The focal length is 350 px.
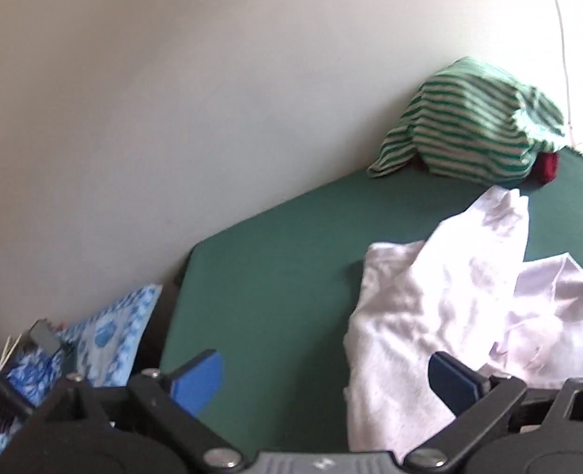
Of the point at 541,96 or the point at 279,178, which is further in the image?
the point at 279,178

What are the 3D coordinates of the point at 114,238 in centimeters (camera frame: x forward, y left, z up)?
(76.2, 42.3, 0.3)

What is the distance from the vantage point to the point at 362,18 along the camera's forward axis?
1.839ft

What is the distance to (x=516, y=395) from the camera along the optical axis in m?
0.07

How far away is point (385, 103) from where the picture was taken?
2.138 feet

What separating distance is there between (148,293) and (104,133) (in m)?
0.35

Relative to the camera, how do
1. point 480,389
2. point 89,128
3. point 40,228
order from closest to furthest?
point 480,389 < point 89,128 < point 40,228

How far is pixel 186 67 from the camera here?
59.4 cm

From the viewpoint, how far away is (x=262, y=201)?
0.74 metres

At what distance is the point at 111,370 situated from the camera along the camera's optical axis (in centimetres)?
51.1

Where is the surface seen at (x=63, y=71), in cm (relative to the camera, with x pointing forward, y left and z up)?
(54.8, 47.5, 34.7)

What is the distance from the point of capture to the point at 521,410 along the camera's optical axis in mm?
71

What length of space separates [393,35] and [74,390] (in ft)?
2.32

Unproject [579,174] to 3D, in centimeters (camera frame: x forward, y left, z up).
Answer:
(32.9, -36.0, 9.1)

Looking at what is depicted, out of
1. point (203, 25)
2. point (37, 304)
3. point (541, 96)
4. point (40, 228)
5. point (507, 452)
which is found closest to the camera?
point (507, 452)

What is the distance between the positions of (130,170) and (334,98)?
1.456ft

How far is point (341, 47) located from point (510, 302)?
1.775 ft

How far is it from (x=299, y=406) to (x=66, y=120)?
2.337 feet

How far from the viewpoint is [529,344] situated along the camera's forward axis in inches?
8.81

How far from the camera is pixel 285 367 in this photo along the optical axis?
33.4 cm

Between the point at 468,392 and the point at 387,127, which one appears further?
the point at 387,127

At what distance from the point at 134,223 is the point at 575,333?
0.81m
